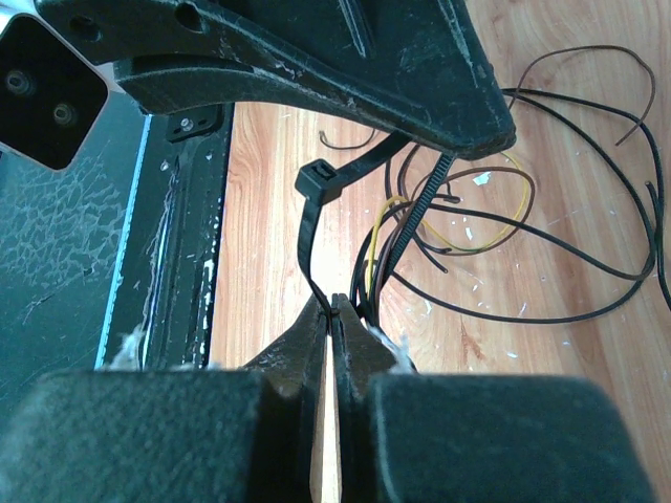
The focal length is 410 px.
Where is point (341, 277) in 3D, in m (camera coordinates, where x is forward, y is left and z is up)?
(0.305, -0.006, -0.021)

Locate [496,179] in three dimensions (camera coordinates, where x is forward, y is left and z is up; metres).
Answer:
(0.281, -0.113, 0.048)

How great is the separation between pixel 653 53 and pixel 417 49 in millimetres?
268

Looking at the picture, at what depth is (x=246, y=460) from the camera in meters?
0.031

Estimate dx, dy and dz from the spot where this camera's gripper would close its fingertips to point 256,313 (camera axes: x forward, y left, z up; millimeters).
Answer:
(177, 55, -32)

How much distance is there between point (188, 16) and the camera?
0.335ft

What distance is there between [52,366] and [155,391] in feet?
1.553

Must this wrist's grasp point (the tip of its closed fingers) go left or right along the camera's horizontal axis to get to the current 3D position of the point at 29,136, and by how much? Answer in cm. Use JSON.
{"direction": "left", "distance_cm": 10.1}

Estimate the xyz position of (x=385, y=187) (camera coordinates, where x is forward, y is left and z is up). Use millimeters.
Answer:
(315, -41, 48)

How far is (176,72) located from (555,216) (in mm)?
233

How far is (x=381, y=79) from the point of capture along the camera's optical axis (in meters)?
0.095

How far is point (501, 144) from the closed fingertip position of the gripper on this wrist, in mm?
84

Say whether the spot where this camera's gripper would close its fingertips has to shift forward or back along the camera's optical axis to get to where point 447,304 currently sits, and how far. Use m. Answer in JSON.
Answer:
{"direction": "forward", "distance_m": 0.117}

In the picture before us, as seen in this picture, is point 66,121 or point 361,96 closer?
point 361,96

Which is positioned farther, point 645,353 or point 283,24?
point 645,353

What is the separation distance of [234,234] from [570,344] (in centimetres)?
26.9

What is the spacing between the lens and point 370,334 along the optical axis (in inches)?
4.05

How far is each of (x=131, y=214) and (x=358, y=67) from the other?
1.338 feet

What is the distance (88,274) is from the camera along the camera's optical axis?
17.11 inches

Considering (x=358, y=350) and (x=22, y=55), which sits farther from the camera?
(x=22, y=55)

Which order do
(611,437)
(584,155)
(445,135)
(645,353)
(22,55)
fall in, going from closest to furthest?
1. (611,437)
2. (445,135)
3. (22,55)
4. (645,353)
5. (584,155)

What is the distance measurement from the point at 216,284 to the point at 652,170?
0.325 metres

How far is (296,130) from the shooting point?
0.375 metres

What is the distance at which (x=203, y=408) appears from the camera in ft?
0.105

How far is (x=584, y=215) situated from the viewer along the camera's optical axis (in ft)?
0.818

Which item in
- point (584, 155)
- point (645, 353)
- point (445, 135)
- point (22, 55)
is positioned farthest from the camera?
point (584, 155)

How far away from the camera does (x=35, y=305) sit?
45.5cm
